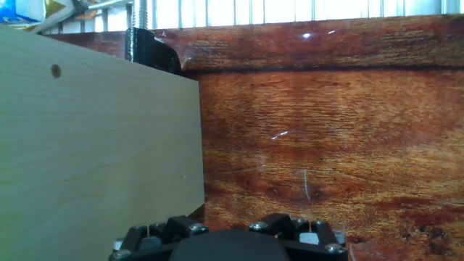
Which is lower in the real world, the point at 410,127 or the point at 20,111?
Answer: the point at 410,127
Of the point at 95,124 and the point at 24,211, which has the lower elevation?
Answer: the point at 95,124
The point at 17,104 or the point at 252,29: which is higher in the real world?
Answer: the point at 17,104
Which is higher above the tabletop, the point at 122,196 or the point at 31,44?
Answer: the point at 31,44
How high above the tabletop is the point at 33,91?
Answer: 269 mm
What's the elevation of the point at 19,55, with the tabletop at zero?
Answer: 278 mm
